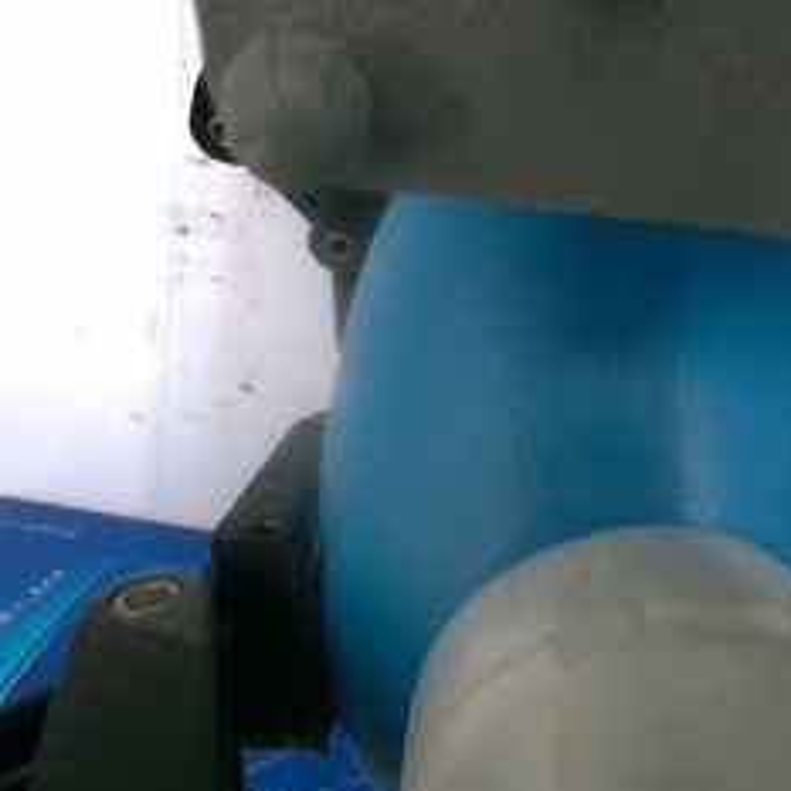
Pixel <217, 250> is 0.0 inches above the table.
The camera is 13.3 inches above the table.
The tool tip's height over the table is 9.1 inches.
